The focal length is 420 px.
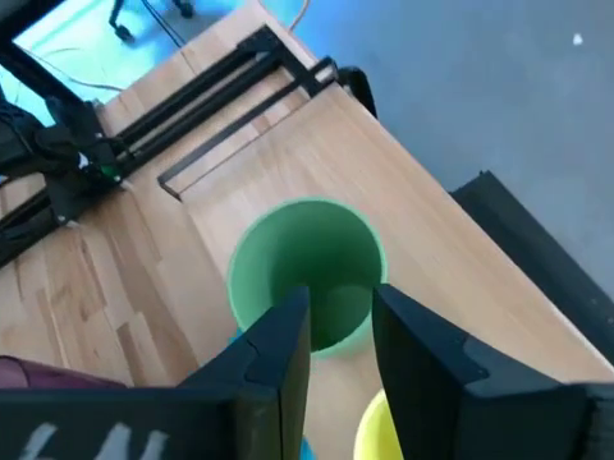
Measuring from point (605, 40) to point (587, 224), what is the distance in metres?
0.655

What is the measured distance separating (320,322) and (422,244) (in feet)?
0.334

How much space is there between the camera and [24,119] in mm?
531

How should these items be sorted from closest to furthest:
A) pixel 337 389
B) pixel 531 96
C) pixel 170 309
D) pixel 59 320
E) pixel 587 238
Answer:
pixel 337 389 < pixel 170 309 < pixel 59 320 < pixel 587 238 < pixel 531 96

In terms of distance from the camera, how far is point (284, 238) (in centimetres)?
25.0

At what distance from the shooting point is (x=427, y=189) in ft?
1.130

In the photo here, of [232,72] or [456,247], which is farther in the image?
[232,72]

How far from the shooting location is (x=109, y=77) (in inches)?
80.37

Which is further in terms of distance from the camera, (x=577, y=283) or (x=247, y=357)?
(x=577, y=283)

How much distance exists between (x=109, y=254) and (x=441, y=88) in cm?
126.7

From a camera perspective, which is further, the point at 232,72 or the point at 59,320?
the point at 232,72

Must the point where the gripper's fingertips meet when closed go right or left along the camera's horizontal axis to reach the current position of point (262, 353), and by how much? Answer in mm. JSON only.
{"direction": "left", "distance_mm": 17}

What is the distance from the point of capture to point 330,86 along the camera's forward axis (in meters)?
0.413

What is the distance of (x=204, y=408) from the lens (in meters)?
0.034

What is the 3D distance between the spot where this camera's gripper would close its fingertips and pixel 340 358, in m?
0.220

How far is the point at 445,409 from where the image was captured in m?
0.063

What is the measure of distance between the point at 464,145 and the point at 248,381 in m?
1.434

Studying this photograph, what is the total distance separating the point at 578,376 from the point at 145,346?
1.540 ft

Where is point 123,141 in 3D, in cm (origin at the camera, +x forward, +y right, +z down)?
(65.3, -29.1, -14.1)

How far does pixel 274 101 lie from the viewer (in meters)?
0.611

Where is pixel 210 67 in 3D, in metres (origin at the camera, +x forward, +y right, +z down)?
(0.666, -0.156, -0.263)

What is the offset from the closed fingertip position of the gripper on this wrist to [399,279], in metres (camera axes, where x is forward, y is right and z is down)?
(0.214, 0.062, 0.020)

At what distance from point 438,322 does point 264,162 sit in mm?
338

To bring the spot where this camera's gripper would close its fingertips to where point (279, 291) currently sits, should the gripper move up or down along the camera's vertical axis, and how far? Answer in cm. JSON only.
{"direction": "down", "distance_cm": 2.1}

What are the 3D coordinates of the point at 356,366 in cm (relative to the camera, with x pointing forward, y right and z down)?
(30.8, 3.7, 10.2)

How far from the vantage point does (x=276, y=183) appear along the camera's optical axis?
38.9cm

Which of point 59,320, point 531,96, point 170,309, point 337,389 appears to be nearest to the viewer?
point 337,389
